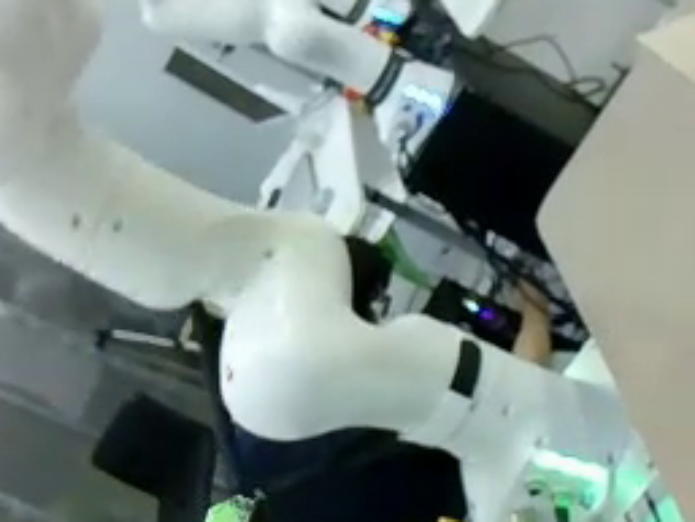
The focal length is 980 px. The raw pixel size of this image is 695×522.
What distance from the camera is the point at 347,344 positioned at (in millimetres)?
766

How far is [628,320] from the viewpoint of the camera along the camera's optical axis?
716 millimetres

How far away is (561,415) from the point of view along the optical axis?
0.833 m

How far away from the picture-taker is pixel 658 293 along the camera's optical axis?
0.696 meters

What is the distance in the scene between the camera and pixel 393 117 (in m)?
2.039

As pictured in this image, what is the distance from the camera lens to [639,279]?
73.3 centimetres

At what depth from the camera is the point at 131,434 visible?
11.979 ft

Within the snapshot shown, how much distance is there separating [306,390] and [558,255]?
269mm

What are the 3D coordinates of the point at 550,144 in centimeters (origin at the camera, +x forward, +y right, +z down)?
(194.0, 40.5, -23.6)

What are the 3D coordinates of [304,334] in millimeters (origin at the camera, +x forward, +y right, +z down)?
(747, -34, 55)

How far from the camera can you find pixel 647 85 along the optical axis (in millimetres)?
876

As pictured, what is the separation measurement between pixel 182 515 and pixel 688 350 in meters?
3.142

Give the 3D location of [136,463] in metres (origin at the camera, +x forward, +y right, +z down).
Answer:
(3.639, -0.814, 0.759)

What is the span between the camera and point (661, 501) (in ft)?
2.365
